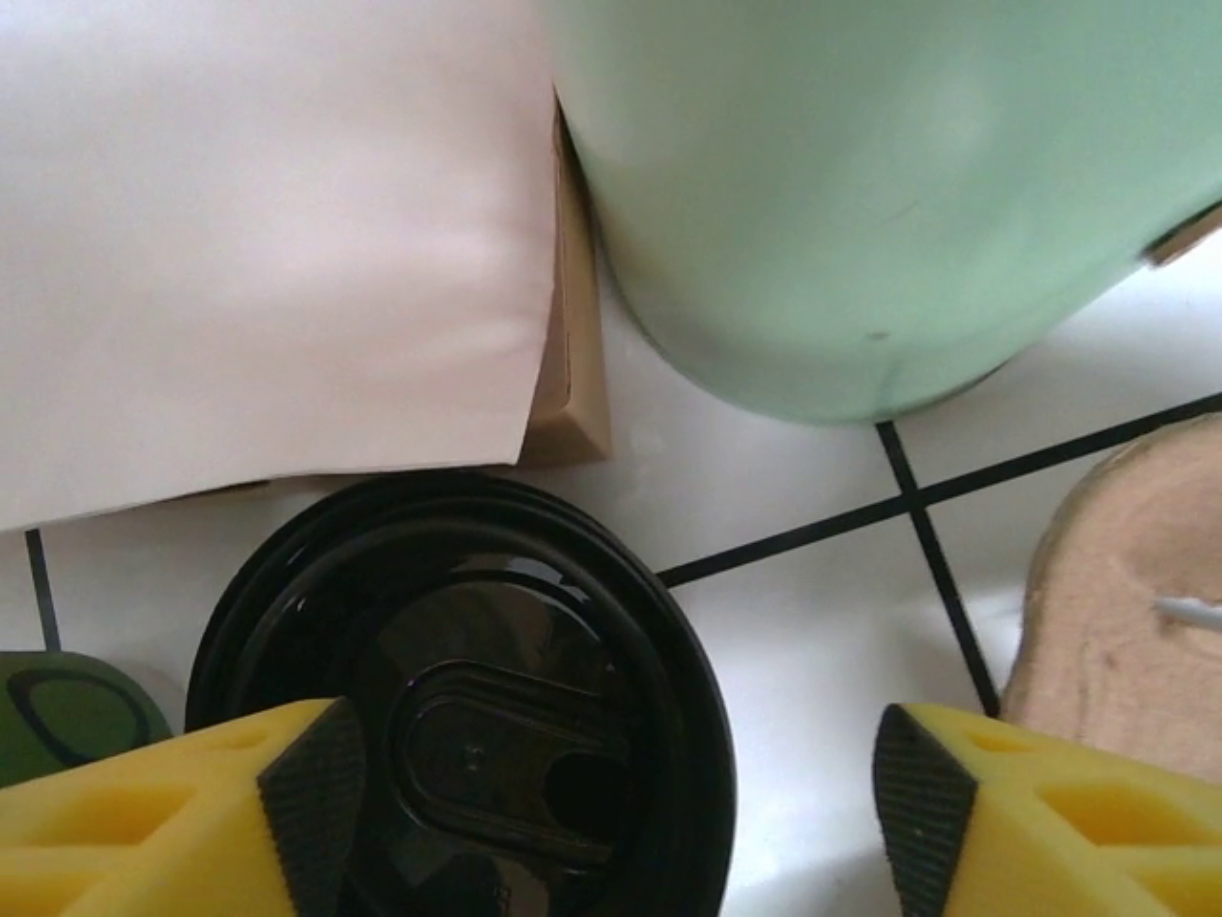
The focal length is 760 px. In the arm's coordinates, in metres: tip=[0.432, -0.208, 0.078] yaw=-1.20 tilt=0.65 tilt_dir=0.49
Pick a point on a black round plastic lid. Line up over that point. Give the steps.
Black round plastic lid: pixel (524, 673)
Going straight down, the gripper lands at: (631, 710)
Error right in the picture ≈ -0.020 m
Error up in the picture ≈ 0.004 m
Picture right, in the arm's axes = (cos(yaw), sin(yaw)) = (cos(-1.20), sin(-1.20)) = (0.362, -0.932)
Picture up, in the arm's axes = (-sin(yaw), cos(yaw)) = (0.932, 0.362)
Move = error right × picture right + error up × picture up = -0.020 × (0.362, -0.932) + 0.004 × (0.932, 0.362) = (-0.004, 0.020) m
Target = tip + move = (0.432, -0.208) + (-0.004, 0.020) = (0.428, -0.188) m
Length of the move = √((-0.004)² + 0.020²) = 0.02040 m
Lined up before moving (within 0.02 m)? 0.02040 ≥ 0.02, so no
